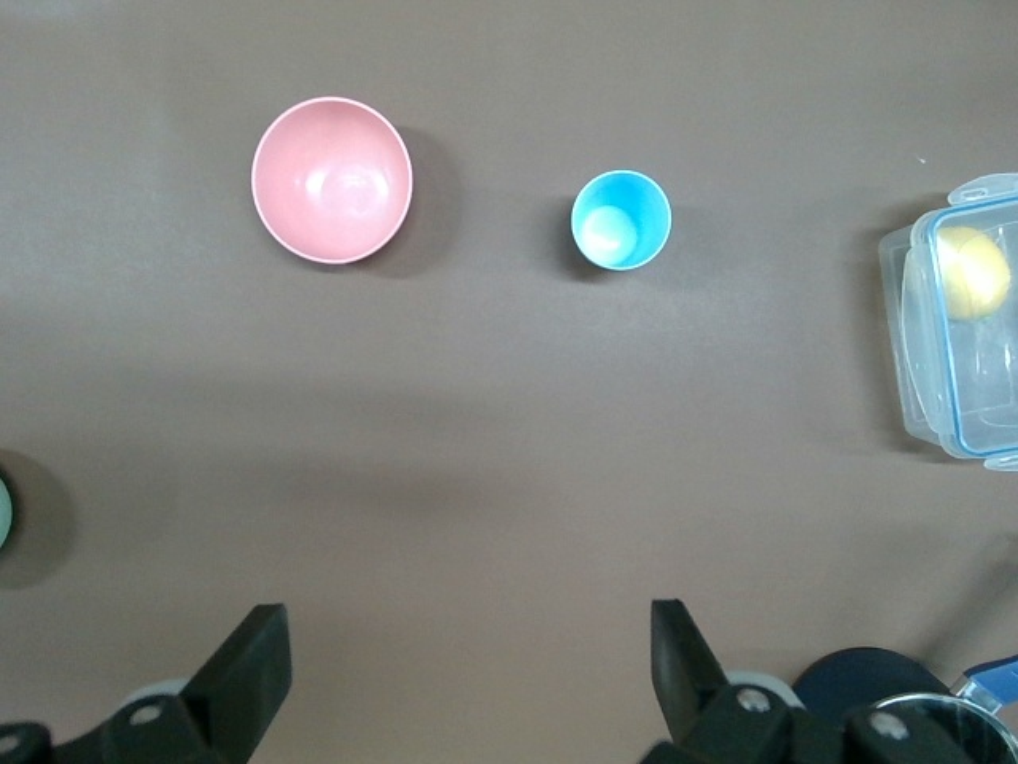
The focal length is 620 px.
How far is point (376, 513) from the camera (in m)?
0.58
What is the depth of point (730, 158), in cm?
54.3
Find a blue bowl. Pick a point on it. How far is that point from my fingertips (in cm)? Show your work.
Where the fingertips would meet: pixel (472, 608), depth ≈ 16.4 cm
Blue bowl: pixel (621, 210), depth ≈ 54.4 cm
Forward = object depth - fingertip depth = 54.4 - 16.4 = 38.0 cm
Right of the fingertips ≈ 10.6 cm
Down from the fingertips ≈ -21.3 cm
Total distance = √(forward² + right² + down²) = √(38.0² + 10.6² + (-21.3)²) = 44.8 cm
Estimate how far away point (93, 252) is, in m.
0.57
